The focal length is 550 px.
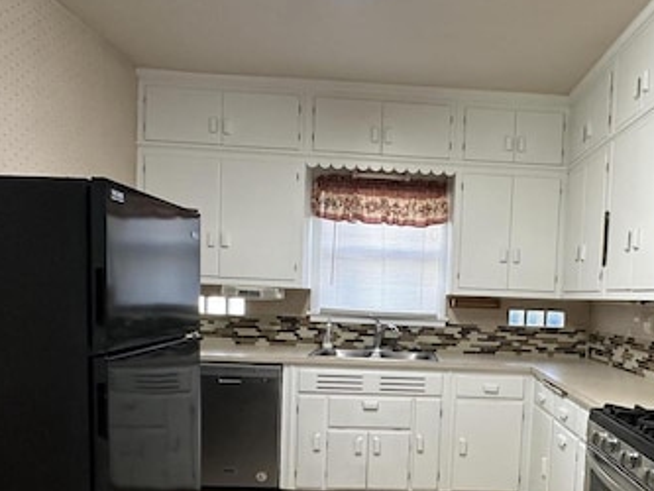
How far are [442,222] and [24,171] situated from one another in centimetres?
236

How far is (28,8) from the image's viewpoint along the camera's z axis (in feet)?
9.53

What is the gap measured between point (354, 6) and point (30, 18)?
1441mm

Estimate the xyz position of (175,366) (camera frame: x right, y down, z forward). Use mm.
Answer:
(-580, 495, 2304)

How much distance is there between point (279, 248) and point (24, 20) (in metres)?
1.67

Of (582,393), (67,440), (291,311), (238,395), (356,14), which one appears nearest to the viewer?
(67,440)

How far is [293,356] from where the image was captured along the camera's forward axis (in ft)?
11.2

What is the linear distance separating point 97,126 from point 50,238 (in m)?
1.73

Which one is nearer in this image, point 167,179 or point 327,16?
point 327,16

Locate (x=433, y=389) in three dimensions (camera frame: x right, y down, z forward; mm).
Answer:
(654, 883, 3228)

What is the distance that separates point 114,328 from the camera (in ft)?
6.16

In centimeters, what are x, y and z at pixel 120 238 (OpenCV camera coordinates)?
(-63, -1, 191)

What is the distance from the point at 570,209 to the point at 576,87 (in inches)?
29.4

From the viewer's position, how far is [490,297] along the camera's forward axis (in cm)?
374

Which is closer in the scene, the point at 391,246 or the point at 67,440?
the point at 67,440

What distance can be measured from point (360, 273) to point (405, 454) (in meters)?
1.30

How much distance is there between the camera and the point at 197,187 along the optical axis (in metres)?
3.84

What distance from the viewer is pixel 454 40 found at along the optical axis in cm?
297

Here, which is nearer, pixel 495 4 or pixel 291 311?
pixel 495 4

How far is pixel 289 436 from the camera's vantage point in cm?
334

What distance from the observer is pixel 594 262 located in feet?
9.52

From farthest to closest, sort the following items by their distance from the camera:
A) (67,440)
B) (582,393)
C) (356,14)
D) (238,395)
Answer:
(238,395)
(356,14)
(582,393)
(67,440)

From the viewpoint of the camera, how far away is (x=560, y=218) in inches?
139
